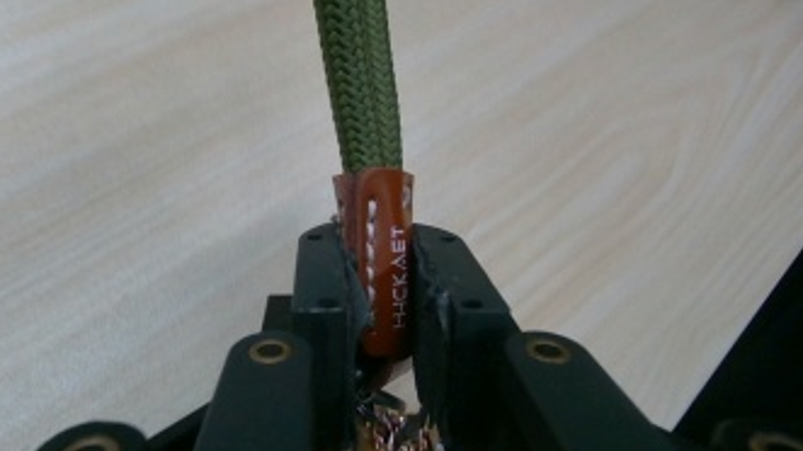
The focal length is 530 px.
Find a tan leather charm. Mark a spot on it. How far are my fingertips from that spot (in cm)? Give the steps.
Where the fingertips would meet: at (379, 265), depth ≈ 11.4 cm
Tan leather charm: at (372, 190), depth ≈ 9.4 cm
Forward = object depth - fingertip depth = 9.4 - 11.4 = -2.0 cm
Right of the fingertips ≈ -0.3 cm
Down from the fingertips ≈ -1.5 cm
Distance = √(forward² + right² + down²) = √((-2.0)² + (-0.3)² + (-1.5)²) = 2.5 cm
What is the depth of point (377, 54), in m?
0.093
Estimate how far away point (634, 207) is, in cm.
18.0
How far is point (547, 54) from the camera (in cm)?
20.5
